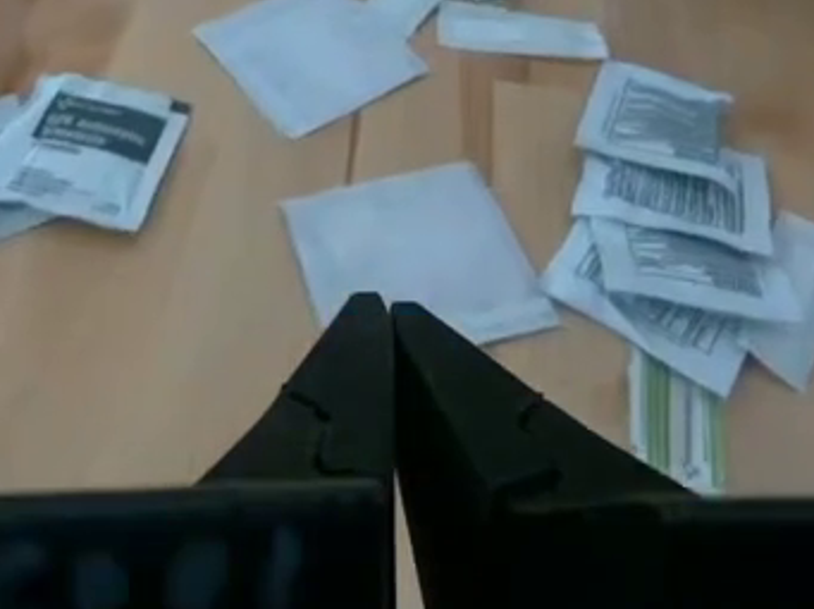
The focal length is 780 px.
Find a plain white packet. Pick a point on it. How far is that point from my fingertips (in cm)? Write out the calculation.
Where the fingertips would meet: pixel (398, 333), depth ≈ 11.0 cm
Plain white packet: pixel (407, 237), depth ≈ 22.5 cm
Ahead = object depth - fingertip depth = 22.5 - 11.0 = 11.5 cm
Right of the fingertips ≈ 1.3 cm
Down from the fingertips ≈ -0.8 cm
Distance = √(ahead² + right² + down²) = √(11.5² + 1.3² + (-0.8)²) = 11.6 cm
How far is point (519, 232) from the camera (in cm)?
22.9
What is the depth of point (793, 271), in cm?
22.4
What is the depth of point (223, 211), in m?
0.228
